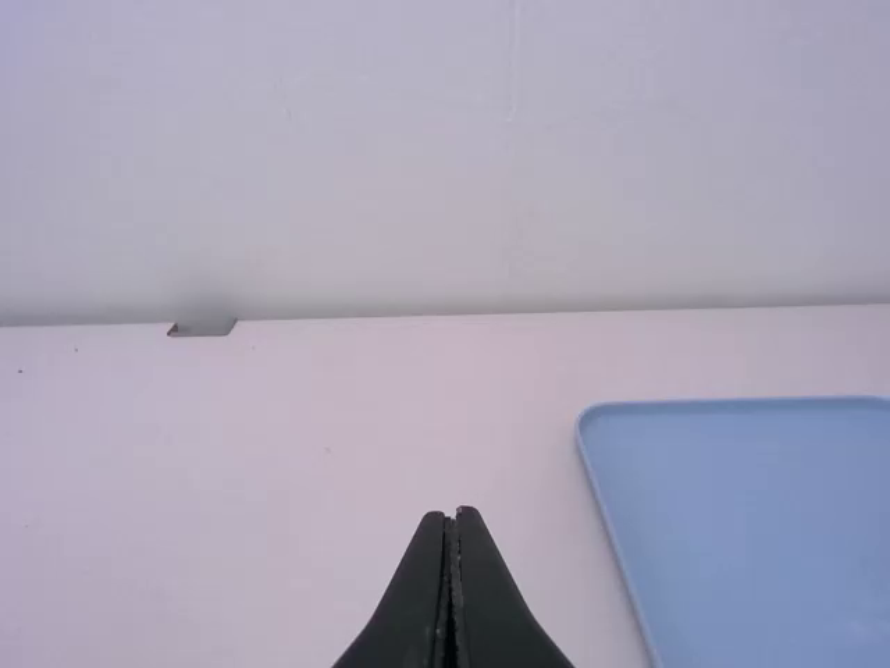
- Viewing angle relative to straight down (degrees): 60
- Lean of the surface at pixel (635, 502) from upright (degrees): 87
